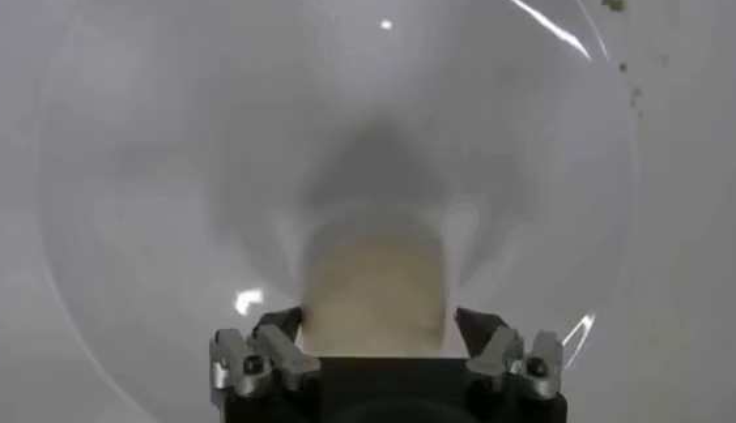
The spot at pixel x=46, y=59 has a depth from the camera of 23 cm.
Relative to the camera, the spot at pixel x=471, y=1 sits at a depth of 24 cm.
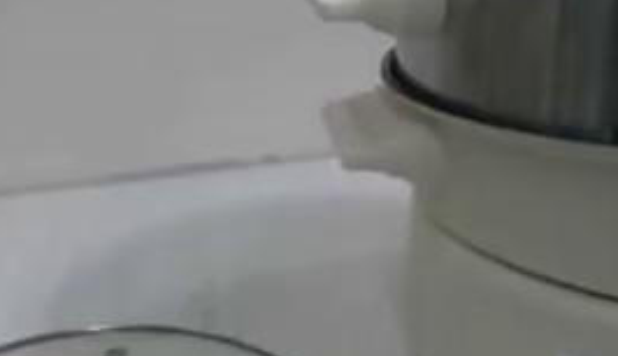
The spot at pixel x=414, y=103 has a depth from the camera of 32 cm.
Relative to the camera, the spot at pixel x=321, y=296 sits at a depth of 48 cm.
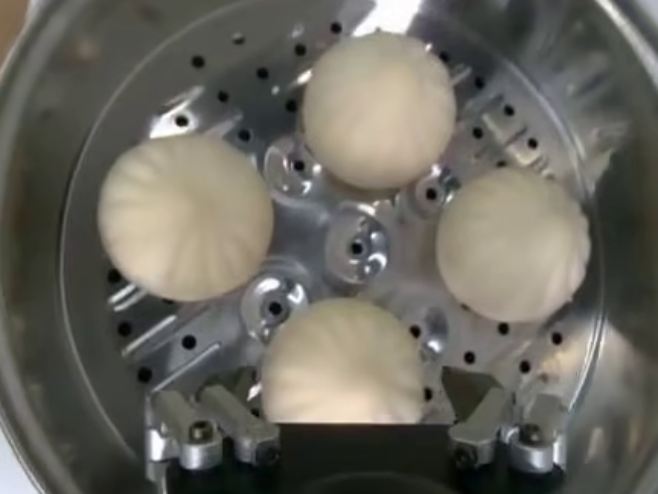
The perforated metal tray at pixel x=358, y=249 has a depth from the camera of 26 cm.
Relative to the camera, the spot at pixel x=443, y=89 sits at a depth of 24 cm.
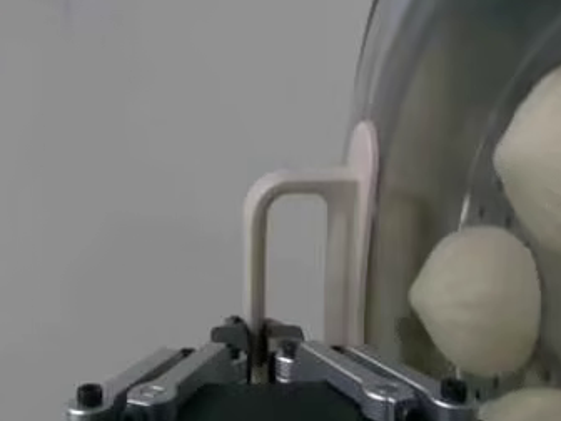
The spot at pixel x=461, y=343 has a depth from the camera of 29 cm.
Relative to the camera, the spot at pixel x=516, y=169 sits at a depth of 22 cm.
